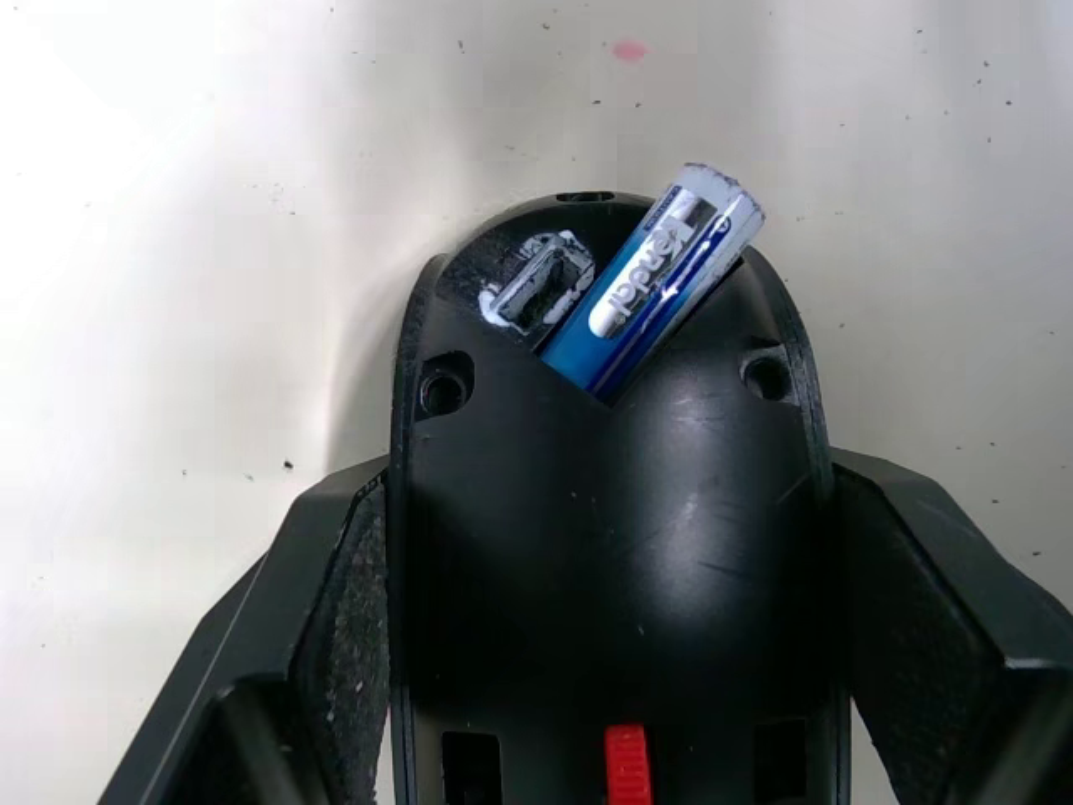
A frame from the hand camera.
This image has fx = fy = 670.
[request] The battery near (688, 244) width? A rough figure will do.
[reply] 13 mm
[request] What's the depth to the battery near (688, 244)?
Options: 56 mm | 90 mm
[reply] 90 mm
